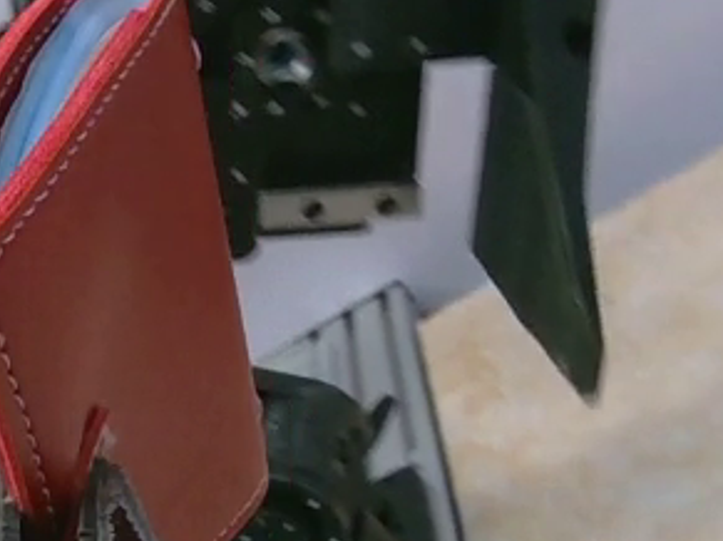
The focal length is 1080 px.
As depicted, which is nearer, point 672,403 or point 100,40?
point 100,40

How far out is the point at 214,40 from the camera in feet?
0.911

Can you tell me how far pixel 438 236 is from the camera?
0.810 metres

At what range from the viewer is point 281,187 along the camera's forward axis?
0.980 feet

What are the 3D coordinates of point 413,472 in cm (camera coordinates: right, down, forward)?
(2.7, 11.8, 64.6)

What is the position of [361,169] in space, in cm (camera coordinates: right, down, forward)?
(-0.2, -2.7, 30.3)

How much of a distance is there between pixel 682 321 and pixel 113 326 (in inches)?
20.62

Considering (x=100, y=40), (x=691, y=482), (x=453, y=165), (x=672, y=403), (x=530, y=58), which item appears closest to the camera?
(x=100, y=40)

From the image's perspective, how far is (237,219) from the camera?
11.43 inches

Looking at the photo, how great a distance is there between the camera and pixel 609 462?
571 mm

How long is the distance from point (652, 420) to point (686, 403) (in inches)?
0.70

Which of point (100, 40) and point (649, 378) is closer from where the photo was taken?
point (100, 40)

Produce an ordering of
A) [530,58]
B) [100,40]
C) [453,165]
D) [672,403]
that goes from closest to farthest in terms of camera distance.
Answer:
[100,40]
[530,58]
[672,403]
[453,165]

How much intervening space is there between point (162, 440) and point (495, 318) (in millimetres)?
577

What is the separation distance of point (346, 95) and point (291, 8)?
2.8cm

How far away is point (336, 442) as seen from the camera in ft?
1.630

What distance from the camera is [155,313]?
0.496ft

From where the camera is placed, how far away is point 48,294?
125 millimetres

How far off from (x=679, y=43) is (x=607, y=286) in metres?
0.175

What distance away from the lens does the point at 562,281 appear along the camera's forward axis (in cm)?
24.8

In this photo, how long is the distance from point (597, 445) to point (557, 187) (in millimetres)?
361

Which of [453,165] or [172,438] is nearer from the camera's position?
[172,438]

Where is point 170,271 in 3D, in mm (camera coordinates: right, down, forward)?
(-28, 0, 154)
